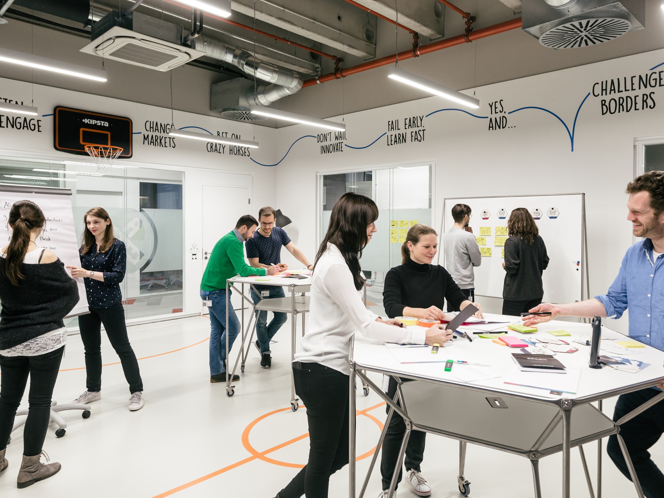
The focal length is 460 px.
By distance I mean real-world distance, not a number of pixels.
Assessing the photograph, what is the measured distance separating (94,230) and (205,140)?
13.0 feet

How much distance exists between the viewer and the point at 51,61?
3.88m

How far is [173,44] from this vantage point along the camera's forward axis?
169 inches

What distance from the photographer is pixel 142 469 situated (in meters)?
2.68

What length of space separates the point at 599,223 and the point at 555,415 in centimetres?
351

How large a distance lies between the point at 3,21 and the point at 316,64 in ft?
12.9

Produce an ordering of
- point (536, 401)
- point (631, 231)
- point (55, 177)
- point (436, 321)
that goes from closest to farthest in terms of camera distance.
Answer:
point (536, 401) → point (436, 321) → point (631, 231) → point (55, 177)

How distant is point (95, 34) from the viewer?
4258 mm

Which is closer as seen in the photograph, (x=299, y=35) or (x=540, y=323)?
(x=540, y=323)

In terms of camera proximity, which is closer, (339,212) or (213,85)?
(339,212)

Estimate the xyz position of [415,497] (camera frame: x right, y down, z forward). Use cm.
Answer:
(43, 126, 236)

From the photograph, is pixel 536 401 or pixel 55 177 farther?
pixel 55 177

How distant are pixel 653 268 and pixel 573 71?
12.3 feet

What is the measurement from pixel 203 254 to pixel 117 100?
247cm

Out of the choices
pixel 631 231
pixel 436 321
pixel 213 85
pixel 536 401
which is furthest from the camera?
pixel 213 85

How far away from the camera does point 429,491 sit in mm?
2356

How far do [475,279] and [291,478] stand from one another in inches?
133

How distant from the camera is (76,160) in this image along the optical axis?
5933mm

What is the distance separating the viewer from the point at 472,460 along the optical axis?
8.97 ft

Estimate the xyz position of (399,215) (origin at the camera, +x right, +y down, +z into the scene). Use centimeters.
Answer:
(95, -48, 640)

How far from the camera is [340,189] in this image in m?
7.28

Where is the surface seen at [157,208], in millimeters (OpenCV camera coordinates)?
(-2523, -588, 6685)

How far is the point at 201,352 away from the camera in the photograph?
5.11 m
